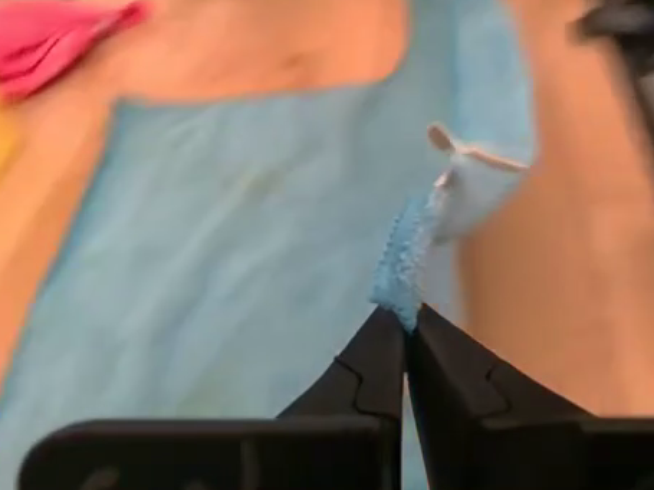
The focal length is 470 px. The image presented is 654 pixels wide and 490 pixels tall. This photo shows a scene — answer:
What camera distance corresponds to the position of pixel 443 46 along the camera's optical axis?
387 millimetres

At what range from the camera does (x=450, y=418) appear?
0.069 meters

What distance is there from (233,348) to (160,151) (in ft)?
0.617

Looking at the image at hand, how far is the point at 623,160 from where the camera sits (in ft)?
0.925

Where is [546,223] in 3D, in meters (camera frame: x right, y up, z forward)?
(0.130, 0.013, 0.265)

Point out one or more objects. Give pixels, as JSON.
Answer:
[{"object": "white label", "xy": [475, 157]}]

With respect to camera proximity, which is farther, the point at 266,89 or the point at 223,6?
the point at 223,6

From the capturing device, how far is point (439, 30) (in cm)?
40.2

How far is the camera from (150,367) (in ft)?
0.847

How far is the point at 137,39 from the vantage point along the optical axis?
0.484 meters

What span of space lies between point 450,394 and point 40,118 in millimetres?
470

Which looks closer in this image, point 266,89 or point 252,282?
point 252,282

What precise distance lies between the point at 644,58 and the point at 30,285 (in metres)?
0.465

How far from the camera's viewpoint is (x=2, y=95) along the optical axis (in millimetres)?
445

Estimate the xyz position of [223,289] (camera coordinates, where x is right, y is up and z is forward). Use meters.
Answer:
(-0.060, -0.026, 0.279)

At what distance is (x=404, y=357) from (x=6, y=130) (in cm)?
43.8

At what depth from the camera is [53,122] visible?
0.419 meters
